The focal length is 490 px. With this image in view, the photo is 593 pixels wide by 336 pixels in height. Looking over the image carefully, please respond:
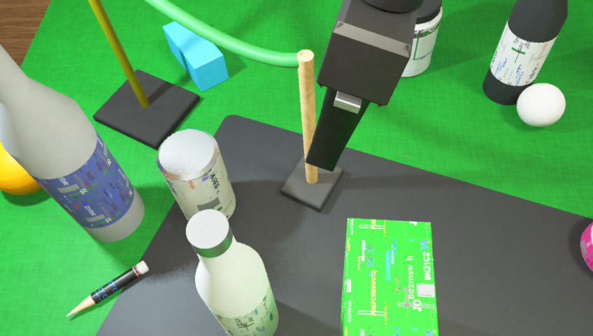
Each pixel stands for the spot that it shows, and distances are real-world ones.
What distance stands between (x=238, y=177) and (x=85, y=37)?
0.385 meters

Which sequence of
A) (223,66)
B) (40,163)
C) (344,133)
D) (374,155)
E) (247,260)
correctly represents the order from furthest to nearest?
(223,66) → (374,155) → (40,163) → (247,260) → (344,133)

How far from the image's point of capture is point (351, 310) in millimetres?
329

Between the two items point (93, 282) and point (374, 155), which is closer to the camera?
point (93, 282)

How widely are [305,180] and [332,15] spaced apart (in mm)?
324

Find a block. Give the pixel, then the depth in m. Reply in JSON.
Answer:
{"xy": [196, 56], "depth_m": 0.685}

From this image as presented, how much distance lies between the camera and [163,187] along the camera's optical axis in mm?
632

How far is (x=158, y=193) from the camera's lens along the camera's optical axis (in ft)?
2.057

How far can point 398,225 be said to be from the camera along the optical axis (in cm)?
36.1

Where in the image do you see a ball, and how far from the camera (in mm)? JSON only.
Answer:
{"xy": [540, 105], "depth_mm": 608}

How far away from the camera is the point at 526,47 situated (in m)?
0.584

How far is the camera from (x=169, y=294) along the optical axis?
1.819 feet

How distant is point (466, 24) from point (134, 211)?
0.565 meters

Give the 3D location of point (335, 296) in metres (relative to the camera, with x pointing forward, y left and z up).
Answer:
(0.543, -0.043, -0.143)

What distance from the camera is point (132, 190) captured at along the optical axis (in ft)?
1.898

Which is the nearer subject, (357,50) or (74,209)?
(357,50)

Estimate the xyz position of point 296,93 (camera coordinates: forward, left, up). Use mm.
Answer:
(704, -1, 108)

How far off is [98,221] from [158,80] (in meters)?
0.250

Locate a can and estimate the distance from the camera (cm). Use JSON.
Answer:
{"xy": [196, 173], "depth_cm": 49.5}

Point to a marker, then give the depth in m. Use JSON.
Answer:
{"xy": [112, 286], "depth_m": 0.550}

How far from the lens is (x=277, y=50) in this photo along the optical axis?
0.753 meters
